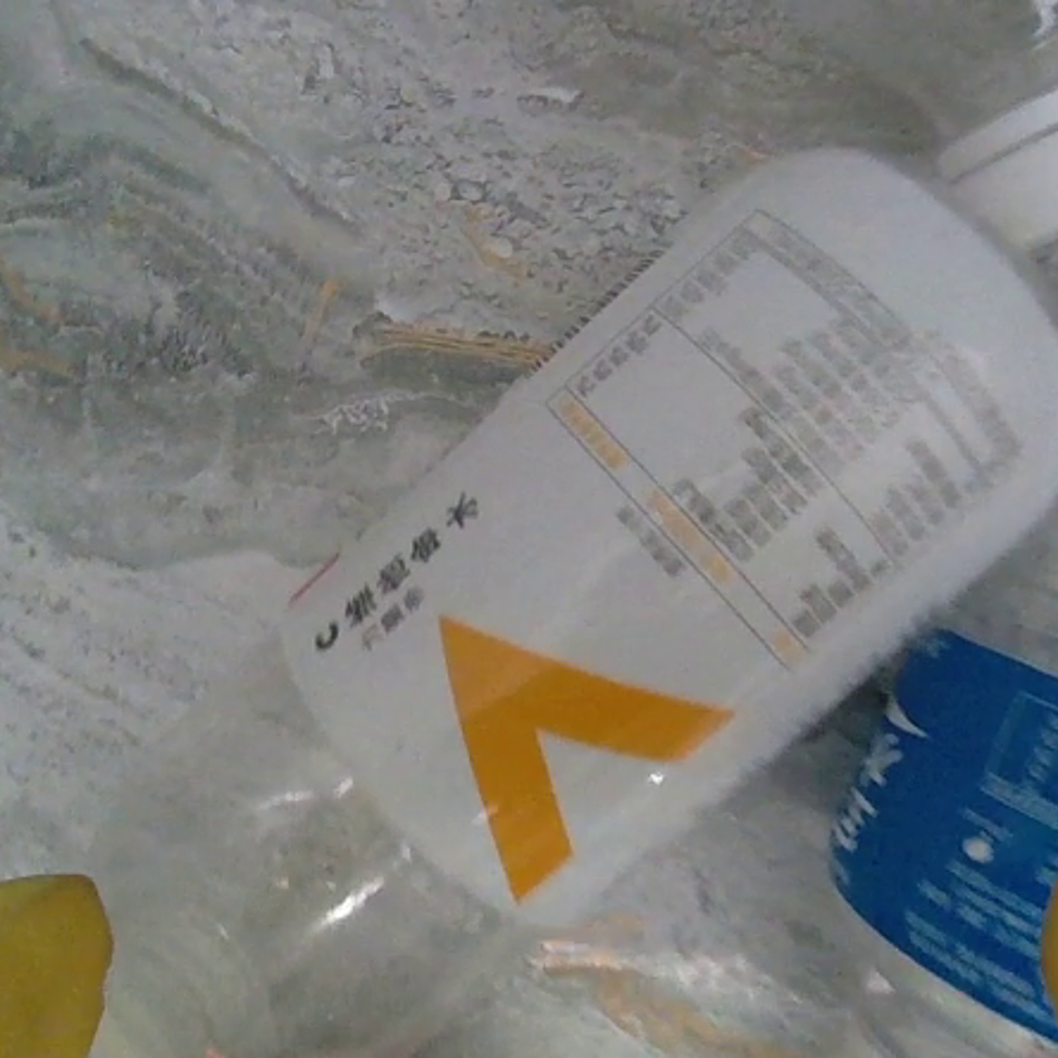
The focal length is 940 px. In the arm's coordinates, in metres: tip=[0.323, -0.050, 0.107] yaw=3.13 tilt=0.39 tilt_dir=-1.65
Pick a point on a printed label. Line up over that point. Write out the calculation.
Printed label: pixel (644, 573)
Going straight down, the gripper lands at: (565, 839)
Gap right in the picture ≈ 0.010 m
Gap up in the picture ≈ 0.033 m
Picture right, in the arm's axes = (cos(yaw), sin(yaw)) = (cos(3.13), sin(3.13)) = (-1.000, 0.012)
Picture up, in the arm's axes = (-sin(yaw), cos(yaw)) = (-0.012, -1.000)
Move = gap right × picture right + gap up × picture up = 0.010 × (-1.000, 0.012) + 0.033 × (-0.012, -1.000) = (-0.010, -0.033) m
Goal = tip + move = (0.323, -0.050) + (-0.010, -0.033) = (0.313, -0.083) m
Distance to move = √((-0.010)² + (-0.033)²) = 0.034 m
Lined up before moving (within 0.02 m)? 0.034 ≥ 0.02, so no
